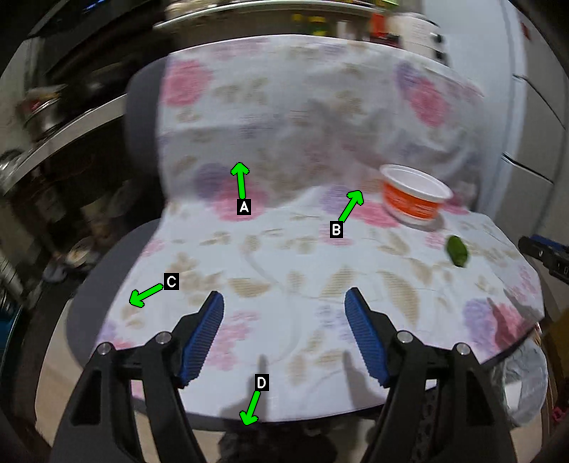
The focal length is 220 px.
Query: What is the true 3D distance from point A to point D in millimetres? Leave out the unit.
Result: 383
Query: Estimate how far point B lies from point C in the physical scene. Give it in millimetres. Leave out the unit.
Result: 451
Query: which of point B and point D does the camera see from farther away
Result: point B
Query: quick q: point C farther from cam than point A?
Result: no
